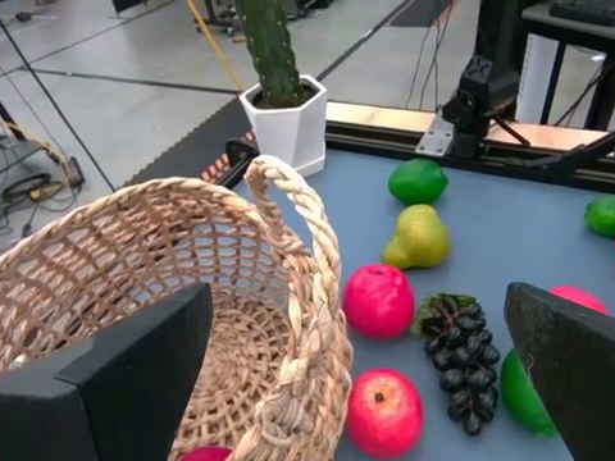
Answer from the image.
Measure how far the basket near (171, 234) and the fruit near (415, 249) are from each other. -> Roughly 28.9 centimetres in a straight line.
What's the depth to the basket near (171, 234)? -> Depth: 44.8 centimetres.
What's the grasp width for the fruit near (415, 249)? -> About 7.2 centimetres across.
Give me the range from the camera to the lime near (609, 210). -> Close to 53.4 centimetres.
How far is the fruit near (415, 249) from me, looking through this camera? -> 51.8 centimetres or so.
